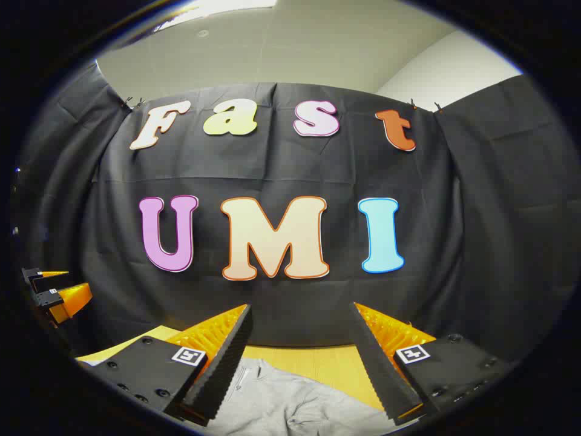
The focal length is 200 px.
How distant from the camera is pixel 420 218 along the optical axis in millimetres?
660

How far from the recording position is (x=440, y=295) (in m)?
0.58

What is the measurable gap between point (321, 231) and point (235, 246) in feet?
1.00

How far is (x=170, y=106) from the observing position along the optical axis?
24.40 inches

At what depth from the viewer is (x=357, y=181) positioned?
70.3cm

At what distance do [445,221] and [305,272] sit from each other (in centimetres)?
65.9

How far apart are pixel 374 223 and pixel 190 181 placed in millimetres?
693

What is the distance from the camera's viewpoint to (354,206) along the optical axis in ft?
2.23

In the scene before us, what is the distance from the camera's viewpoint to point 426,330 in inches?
21.67

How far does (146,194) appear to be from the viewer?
58.3 centimetres

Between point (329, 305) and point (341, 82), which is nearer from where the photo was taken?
point (329, 305)

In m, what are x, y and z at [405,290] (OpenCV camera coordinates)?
(0.432, 0.312, 0.591)

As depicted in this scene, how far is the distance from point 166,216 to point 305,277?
56.4 centimetres

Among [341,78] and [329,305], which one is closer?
[329,305]

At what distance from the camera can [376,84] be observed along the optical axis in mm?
1351

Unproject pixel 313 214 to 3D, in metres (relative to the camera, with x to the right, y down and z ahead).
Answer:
(0.079, -0.016, 0.676)

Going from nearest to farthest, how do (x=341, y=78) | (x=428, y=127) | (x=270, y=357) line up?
1. (x=270, y=357)
2. (x=428, y=127)
3. (x=341, y=78)

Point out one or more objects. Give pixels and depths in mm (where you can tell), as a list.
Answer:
- grey garment [288, 399]
- yellow table [331, 363]: 466 mm
